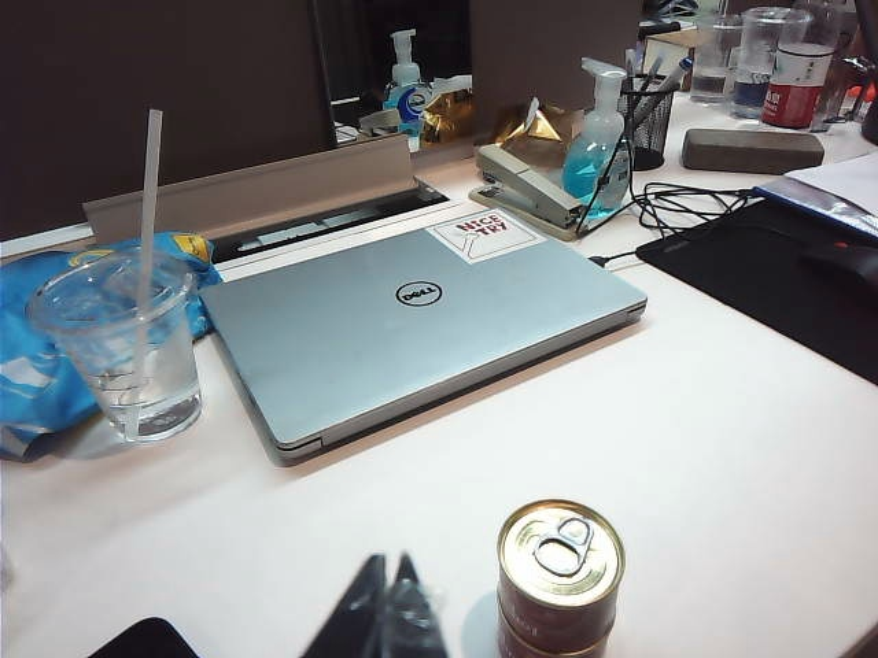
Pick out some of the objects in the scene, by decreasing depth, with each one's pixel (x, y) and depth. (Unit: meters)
1. clear plastic cup: [719, 34]; 0.982 m
2. plastic bottle: [406, 92]; 0.958 m
3. gold foil wrapper: [447, 117]; 0.873 m
4. clear plastic cup: [763, 26]; 0.859 m
5. gray whiteboard eraser: [714, 150]; 0.782 m
6. plastic bottle: [799, 76]; 0.780 m
7. black mesh pen holder: [646, 110]; 0.766 m
8. gold foil wrapper: [539, 135]; 0.737 m
9. gray stapler: [513, 185]; 0.691 m
10. plastic bottle: [587, 156]; 0.661 m
11. black mouse pad: [749, 259]; 0.604 m
12. black computer mouse: [855, 267]; 0.540 m
13. silver laptop: [331, 350]; 0.472 m
14. blue snack bag: [41, 391]; 0.429 m
15. clear plastic cup: [140, 370]; 0.390 m
16. small tin can: [561, 564]; 0.267 m

